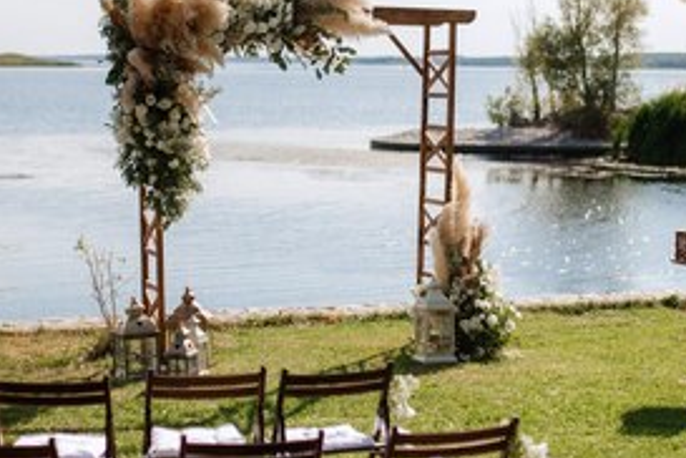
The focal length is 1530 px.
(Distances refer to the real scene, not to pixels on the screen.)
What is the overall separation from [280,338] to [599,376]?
335cm

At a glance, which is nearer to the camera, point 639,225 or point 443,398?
point 443,398

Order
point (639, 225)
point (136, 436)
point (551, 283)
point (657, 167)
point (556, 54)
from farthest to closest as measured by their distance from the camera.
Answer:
point (556, 54), point (657, 167), point (639, 225), point (551, 283), point (136, 436)

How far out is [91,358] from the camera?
13.1 meters

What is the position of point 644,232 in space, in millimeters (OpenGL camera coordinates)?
(5845, -67, -29357)

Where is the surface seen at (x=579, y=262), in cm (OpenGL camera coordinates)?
(386, -55, -2482)

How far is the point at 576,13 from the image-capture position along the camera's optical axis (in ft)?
189

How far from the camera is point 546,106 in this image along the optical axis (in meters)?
61.3

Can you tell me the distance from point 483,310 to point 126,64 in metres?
3.50

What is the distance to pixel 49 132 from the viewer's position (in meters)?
74.7

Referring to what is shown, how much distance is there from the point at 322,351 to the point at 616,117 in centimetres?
4373

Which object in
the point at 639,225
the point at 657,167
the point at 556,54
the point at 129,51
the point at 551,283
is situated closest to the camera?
the point at 129,51

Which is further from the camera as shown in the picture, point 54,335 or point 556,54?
point 556,54

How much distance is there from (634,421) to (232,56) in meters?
4.64

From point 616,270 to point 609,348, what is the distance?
10.6 meters

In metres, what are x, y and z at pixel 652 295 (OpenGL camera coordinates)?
(3.24, -0.70, -15.86)

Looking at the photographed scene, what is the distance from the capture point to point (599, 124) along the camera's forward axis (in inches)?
2257

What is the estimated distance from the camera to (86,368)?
502 inches

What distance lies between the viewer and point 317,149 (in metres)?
62.9

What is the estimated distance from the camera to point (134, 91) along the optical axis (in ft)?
39.8

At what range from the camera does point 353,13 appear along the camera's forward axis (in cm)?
1237

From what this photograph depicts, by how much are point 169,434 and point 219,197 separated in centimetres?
3177
